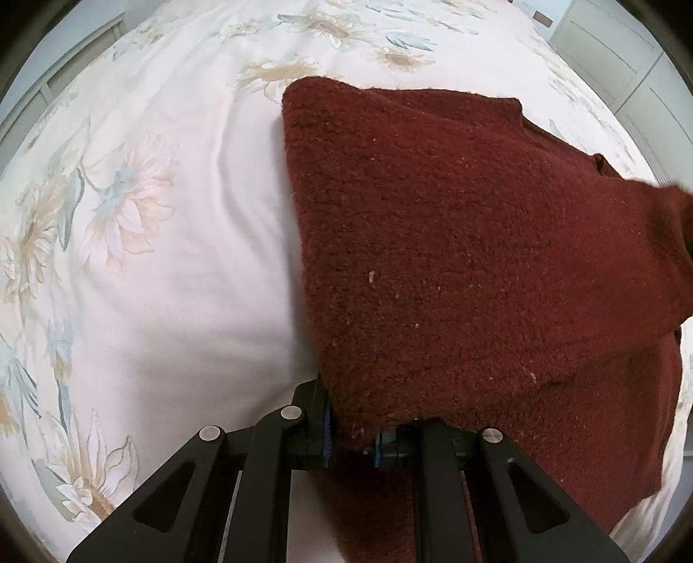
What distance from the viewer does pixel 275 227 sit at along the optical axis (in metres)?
0.120

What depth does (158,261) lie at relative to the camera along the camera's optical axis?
10.9 cm

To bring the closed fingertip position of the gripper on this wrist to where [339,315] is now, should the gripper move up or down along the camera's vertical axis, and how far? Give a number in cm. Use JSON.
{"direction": "up", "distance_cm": 2.7}

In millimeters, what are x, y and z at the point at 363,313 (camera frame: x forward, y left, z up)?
(98, -6, -7)

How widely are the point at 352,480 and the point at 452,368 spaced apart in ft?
0.188

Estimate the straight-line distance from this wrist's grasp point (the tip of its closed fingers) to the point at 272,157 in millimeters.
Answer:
119

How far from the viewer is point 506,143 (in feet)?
0.447

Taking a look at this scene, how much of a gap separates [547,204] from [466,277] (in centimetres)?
9.3

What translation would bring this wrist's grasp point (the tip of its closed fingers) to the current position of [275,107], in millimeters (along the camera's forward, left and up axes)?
(12, 49, 160)

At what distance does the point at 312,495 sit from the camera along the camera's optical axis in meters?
0.084

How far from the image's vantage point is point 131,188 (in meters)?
0.114

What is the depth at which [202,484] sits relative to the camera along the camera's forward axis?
0.045 metres

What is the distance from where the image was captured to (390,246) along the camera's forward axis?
0.105 m

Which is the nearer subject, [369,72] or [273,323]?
[273,323]

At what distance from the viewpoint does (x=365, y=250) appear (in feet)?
0.339

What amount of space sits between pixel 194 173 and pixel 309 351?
0.387 feet

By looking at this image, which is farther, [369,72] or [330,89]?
[369,72]

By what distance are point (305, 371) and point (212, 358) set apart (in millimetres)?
41

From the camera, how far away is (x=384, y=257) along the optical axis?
0.339 feet

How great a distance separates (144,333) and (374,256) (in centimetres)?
11.3

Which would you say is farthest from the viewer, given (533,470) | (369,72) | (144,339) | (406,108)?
(369,72)

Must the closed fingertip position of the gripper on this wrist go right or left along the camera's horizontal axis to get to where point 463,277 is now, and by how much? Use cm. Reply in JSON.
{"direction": "right", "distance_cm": 4.9}

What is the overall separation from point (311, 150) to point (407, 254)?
64 mm

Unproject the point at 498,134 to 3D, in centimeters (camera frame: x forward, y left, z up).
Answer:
(14.1, -10.5, 11.2)

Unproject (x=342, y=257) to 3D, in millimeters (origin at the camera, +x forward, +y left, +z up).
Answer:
(103, 2, 14)

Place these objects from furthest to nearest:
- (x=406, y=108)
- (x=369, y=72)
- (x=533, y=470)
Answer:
(x=369, y=72) > (x=406, y=108) > (x=533, y=470)

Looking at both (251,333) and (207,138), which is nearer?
(251,333)
